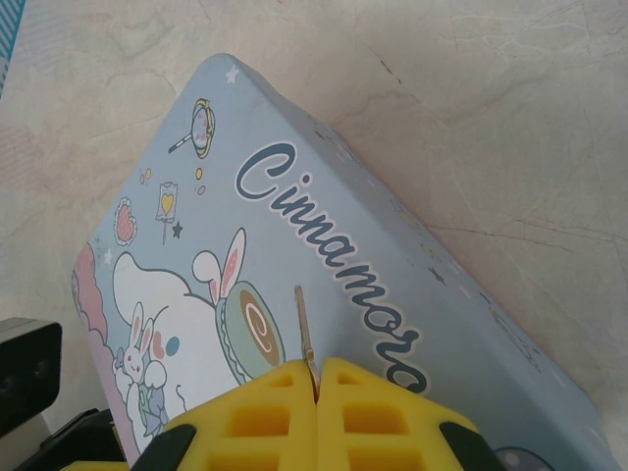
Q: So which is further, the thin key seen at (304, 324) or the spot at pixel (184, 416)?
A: The thin key seen at (304, 324).
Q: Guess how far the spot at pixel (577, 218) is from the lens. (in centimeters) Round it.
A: 13 cm.
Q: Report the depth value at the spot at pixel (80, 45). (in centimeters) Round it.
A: 37 cm.
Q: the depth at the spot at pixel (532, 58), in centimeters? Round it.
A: 15 cm.
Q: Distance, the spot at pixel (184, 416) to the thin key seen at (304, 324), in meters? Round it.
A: 0.04 m.
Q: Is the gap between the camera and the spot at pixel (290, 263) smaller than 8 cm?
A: No.
